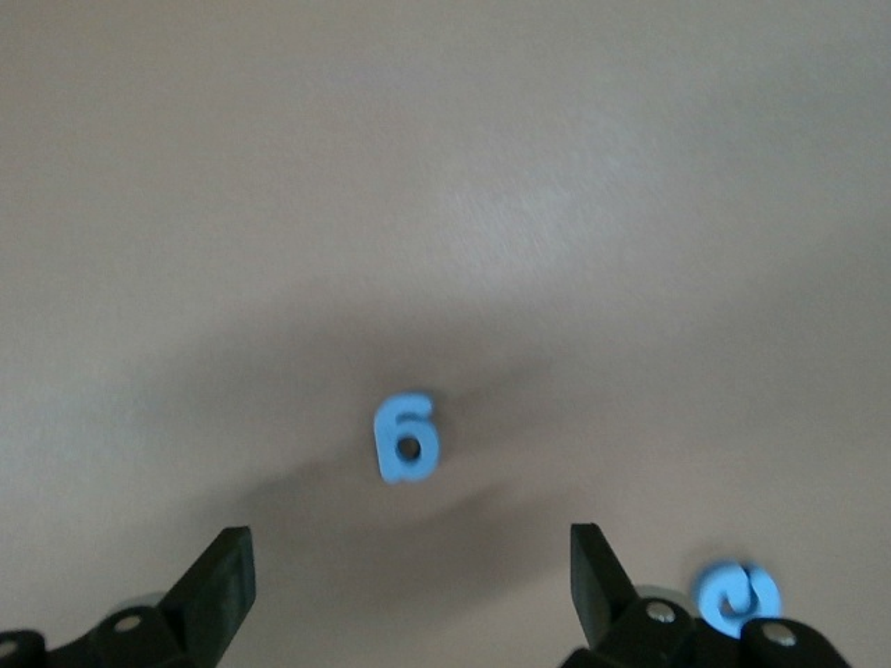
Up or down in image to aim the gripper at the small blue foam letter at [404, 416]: up
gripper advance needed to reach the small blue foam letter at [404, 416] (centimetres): 4
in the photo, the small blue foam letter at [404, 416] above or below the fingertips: above
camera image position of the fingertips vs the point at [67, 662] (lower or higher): higher
